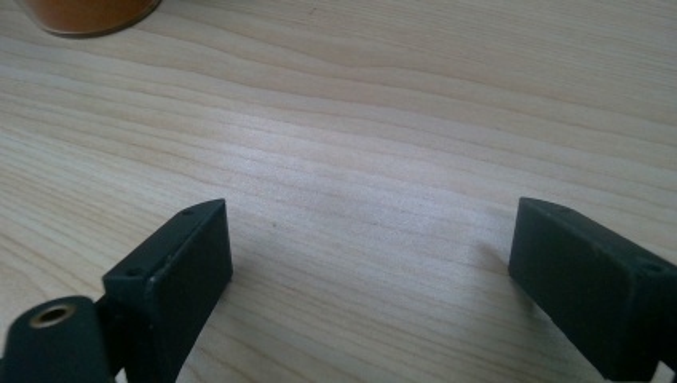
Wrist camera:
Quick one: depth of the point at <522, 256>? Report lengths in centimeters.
6.4

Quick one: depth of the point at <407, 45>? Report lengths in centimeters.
10.9

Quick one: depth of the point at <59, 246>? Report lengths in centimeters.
7.8

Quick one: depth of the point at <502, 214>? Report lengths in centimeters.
8.1

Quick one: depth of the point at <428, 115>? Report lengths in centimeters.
9.5

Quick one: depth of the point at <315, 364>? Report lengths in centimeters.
6.6

